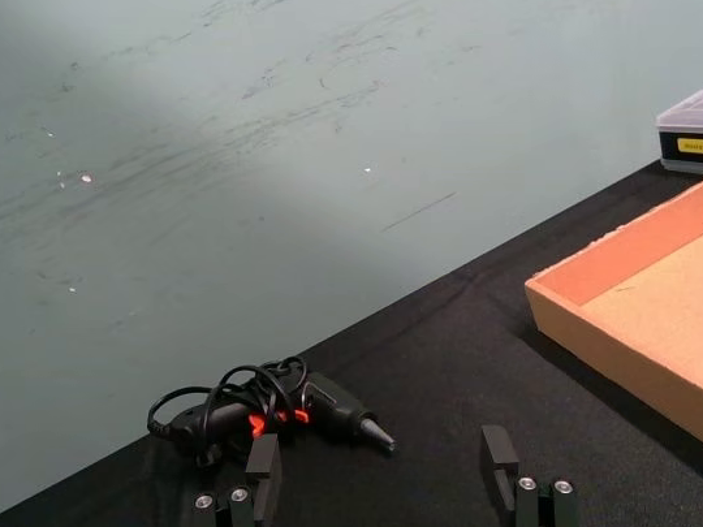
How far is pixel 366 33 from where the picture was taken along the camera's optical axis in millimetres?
634

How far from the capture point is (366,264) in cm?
74.3

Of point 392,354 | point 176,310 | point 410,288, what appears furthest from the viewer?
point 410,288

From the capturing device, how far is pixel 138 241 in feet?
2.10

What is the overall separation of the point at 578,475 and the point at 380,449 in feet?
0.37

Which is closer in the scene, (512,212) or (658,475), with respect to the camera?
(658,475)

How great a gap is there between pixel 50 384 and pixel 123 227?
233mm

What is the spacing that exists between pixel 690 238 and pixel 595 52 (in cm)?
48.3

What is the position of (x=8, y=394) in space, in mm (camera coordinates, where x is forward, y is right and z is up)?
(661, -437, -167)

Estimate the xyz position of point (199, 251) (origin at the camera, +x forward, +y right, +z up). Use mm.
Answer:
(667, -196, 15)

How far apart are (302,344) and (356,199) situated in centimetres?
22.6

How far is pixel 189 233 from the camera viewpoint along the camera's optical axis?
2.149 feet

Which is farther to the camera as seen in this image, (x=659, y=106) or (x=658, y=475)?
(x=659, y=106)

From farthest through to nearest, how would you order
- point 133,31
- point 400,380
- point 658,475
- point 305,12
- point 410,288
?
point 410,288
point 305,12
point 133,31
point 400,380
point 658,475

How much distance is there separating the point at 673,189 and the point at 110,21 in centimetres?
59.4

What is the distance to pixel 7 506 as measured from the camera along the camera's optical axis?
0.71 m

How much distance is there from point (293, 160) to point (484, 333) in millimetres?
386

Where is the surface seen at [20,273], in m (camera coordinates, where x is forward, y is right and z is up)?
(0.616, -0.397, -0.012)

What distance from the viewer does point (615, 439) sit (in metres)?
0.26

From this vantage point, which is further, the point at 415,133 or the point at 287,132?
the point at 415,133

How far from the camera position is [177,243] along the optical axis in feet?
2.15

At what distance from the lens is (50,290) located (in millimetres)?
632

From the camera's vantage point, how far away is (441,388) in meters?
0.34
